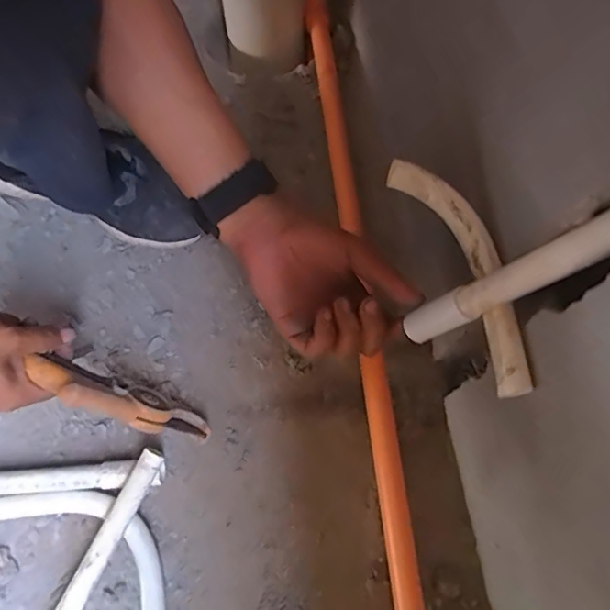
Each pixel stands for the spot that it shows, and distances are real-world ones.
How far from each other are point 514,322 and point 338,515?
266 millimetres

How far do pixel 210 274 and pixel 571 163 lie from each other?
403 millimetres

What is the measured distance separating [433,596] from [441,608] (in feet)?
0.035

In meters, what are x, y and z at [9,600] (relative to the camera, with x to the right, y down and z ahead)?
(-0.259, 0.259, 0.458)

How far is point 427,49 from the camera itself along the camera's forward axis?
444 mm

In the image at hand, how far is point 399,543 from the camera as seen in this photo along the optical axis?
45.4 centimetres

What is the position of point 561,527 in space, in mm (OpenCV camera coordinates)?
(156, 135, 314)

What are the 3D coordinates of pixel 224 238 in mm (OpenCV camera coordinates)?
(-61, -50, 390)

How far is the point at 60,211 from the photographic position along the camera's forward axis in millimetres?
603

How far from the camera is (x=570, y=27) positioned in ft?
0.747

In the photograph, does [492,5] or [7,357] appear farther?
[7,357]

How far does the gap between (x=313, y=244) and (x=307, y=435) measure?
219 mm

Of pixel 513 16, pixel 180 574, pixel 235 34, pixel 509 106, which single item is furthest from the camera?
pixel 235 34

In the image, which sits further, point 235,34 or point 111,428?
point 235,34

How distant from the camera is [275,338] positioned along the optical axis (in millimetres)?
547

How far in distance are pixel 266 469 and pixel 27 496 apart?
0.213 metres

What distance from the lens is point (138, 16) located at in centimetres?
34.7

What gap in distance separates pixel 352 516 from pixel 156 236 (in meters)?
0.351

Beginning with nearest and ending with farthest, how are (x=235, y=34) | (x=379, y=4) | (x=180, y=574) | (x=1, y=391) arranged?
(x=1, y=391) → (x=180, y=574) → (x=379, y=4) → (x=235, y=34)

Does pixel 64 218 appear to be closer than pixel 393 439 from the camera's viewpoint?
No

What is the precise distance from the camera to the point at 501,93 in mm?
310

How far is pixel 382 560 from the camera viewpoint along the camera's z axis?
0.464m

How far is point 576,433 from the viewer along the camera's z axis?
28.6 centimetres
